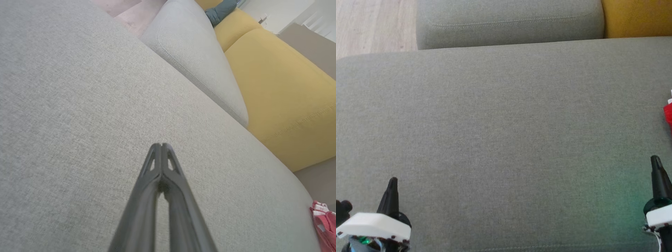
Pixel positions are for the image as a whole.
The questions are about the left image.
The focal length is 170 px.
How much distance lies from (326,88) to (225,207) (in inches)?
28.37

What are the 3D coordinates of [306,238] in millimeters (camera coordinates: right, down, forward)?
(303, 246, 360)

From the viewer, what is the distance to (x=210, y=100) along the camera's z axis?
456 millimetres

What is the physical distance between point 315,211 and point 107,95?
1.996 feet

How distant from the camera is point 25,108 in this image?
142 millimetres

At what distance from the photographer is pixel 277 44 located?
1.079m

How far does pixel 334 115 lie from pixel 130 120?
2.516 ft

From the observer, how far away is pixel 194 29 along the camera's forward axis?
3.115 feet

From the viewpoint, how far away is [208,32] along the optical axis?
4.271 ft

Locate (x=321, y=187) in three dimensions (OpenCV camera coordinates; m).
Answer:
(0.666, 0.267, 0.733)

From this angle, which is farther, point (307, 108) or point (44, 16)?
point (307, 108)

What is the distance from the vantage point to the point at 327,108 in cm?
62.4

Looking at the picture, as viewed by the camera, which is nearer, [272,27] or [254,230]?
[254,230]

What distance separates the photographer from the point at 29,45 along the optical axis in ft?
0.594

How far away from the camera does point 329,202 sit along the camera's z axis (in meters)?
0.687

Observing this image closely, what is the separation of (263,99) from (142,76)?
0.758 metres

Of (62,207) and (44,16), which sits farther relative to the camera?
(44,16)
